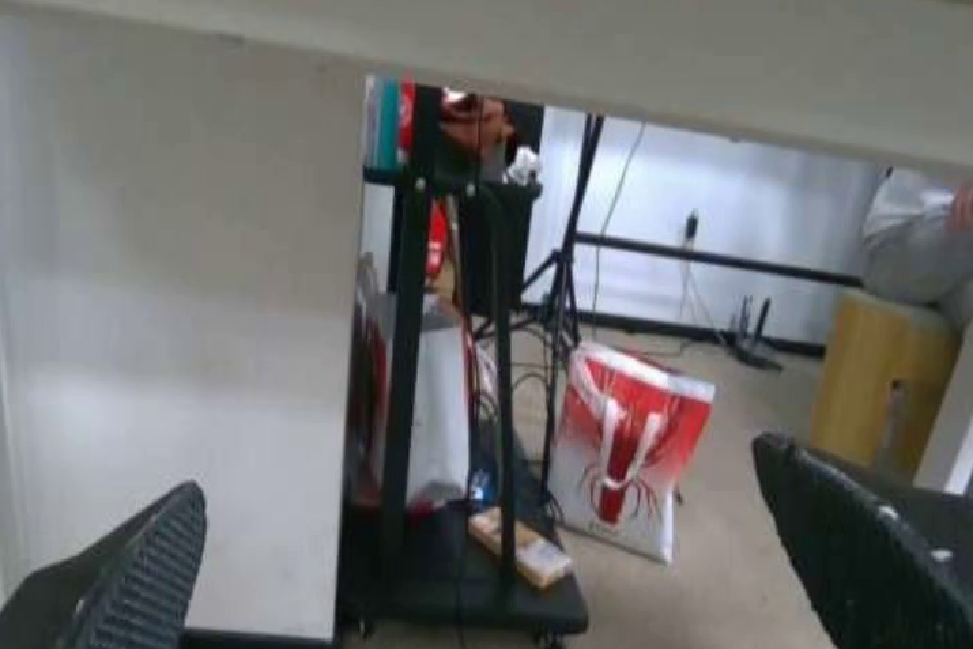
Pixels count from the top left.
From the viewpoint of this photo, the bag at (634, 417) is 1359 millimeters away.
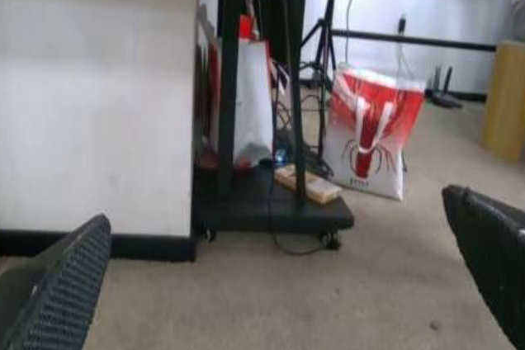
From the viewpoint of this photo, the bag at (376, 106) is 1305 millimeters away.
